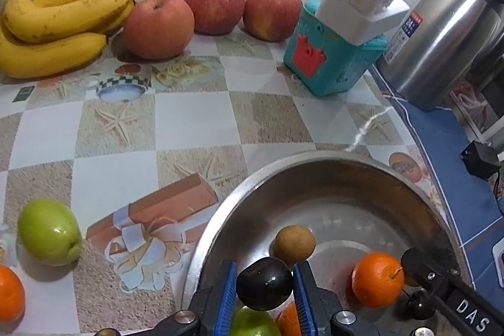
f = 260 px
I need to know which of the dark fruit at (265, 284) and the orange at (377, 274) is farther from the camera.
The orange.
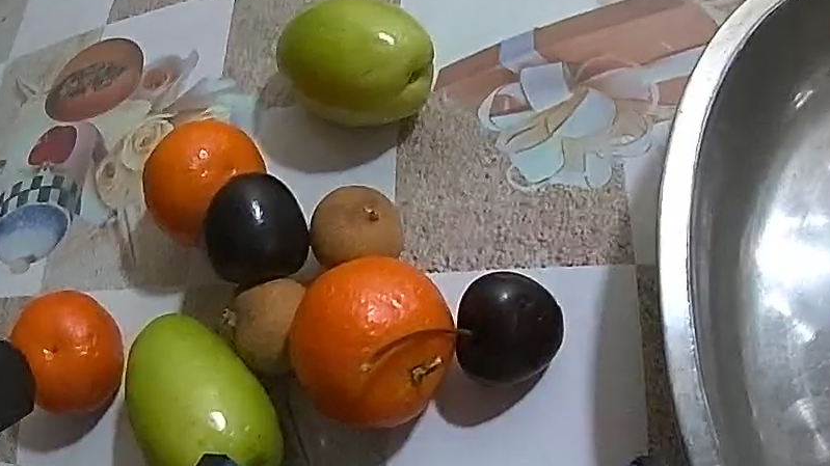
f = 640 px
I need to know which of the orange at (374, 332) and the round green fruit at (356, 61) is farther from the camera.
The round green fruit.
